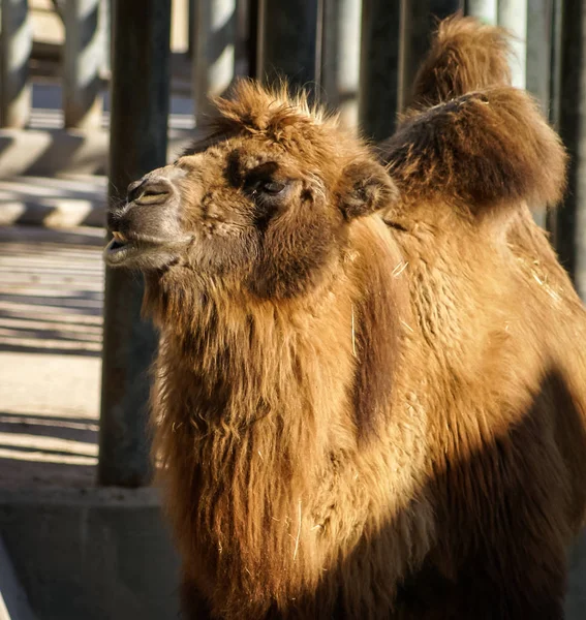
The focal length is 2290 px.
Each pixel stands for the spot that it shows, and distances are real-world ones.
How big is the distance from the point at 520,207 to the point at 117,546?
290cm

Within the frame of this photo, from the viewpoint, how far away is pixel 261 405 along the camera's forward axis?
6.63 m

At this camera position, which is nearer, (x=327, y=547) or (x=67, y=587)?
(x=327, y=547)

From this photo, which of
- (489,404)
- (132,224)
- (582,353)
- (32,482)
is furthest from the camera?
(32,482)

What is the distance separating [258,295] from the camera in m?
6.64

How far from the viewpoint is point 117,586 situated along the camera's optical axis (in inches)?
413

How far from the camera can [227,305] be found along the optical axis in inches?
259

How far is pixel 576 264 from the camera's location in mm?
11437

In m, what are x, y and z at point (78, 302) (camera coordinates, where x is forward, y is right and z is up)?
(23.17, -2.17, 0.08)

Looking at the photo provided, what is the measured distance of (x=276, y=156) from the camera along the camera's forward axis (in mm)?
6746

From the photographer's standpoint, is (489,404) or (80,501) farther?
(80,501)

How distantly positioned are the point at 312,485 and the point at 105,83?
47.7 metres

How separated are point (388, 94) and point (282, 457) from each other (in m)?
6.97

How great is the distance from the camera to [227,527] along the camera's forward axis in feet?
22.1

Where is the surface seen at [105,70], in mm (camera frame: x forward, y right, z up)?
(52937, -4319, 5524)

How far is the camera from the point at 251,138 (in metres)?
6.86

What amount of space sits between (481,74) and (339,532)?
3.43 metres

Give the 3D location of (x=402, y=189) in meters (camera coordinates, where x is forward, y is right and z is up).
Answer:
(8.04, 0.38, 0.42)

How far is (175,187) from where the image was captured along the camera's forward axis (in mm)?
6465

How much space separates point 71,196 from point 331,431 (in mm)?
28897

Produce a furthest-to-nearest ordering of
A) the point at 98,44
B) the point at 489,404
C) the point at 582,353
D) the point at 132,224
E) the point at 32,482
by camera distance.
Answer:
the point at 98,44
the point at 32,482
the point at 582,353
the point at 489,404
the point at 132,224

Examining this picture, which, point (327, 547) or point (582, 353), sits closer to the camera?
point (327, 547)

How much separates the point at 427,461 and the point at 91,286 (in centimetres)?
1776
